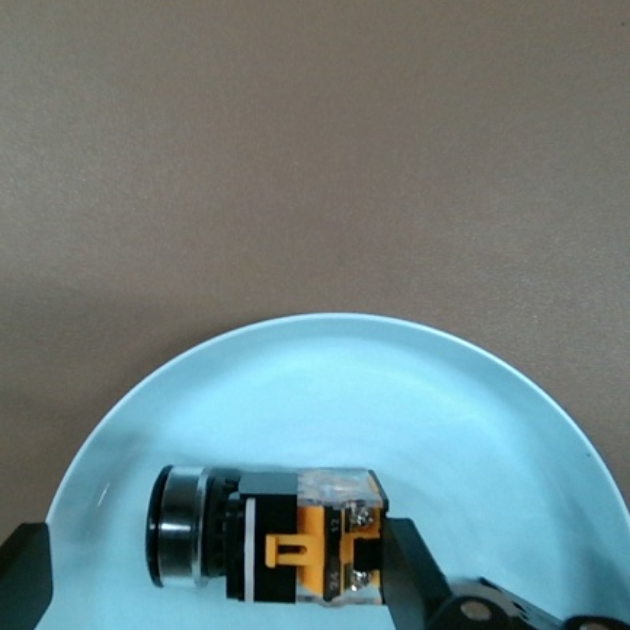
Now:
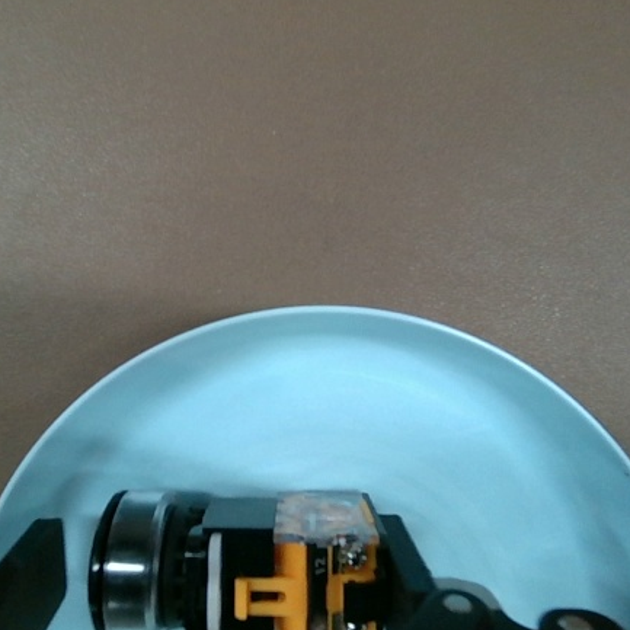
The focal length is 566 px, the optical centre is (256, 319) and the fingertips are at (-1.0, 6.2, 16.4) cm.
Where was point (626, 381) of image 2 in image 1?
[593, 378]
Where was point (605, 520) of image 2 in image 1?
[572, 494]
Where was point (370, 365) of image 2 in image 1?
[377, 363]
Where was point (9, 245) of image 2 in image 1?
[68, 257]
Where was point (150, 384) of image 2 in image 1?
[191, 378]
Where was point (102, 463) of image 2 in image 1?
[151, 443]
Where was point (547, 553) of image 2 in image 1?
[523, 521]
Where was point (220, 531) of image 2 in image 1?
[254, 496]
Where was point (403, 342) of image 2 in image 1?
[406, 344]
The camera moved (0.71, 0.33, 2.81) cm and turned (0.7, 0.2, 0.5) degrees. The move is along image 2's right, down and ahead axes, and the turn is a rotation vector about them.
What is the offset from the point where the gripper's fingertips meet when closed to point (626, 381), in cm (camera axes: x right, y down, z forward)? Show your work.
Match in image 1: (593, 378)
Lens distortion: small
With the camera's turn undone = (593, 378) rotated by (-0.7, -0.2, -0.5) degrees = (591, 382)
Parallax in x = 591 - 626 = -35 px
Pixels from centre = 591 - 256 = 335 px
Depth = (focal length * move right - pixels from centre * move ahead) / parallax = (566 * 0.71 - 335 * 2.81) / (-35) = (401.86 - 941.35) / (-35) = -539.49 / (-35) = 15.4 cm
Right of the camera = (x - centre x) * depth / focal length = (626 - 256) * 15.4 / 566 = 10.1 cm
Down from the camera = (y - centre y) * depth / focal length = (381 - 319) * 15.4 / 566 = 1.7 cm
From the fingertips = (right, down, depth) - fingertips = (10.1, 1.7, 15.4) - (-1.0, 6.2, 16.4) = (11.1, -4.5, -1.0) cm
Between the fingers? no
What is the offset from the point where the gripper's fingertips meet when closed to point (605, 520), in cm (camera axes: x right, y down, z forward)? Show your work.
Match in image 1: (572, 494)
Lens distortion: small
With the camera's turn undone = (572, 494) rotated by (-0.7, -0.2, -0.5) degrees = (572, 498)
Parallax in x = 572 - 605 = -33 px
Pixels from centre = 572 - 256 = 316 px
Depth = (focal length * move right - pixels from centre * move ahead) / parallax = (566 * 0.71 - 316 * 2.81) / (-33) = (401.86 - 887.96) / (-33) = -486.1 / (-33) = 14.7 cm
Right of the camera ~ 9.2 cm
Down from the camera ~ 5.3 cm
From the fingertips = (right, down, depth) - fingertips = (9.2, 5.3, 14.7) - (-1.0, 6.2, 16.4) = (10.2, -0.9, -1.7) cm
Between the fingers? no
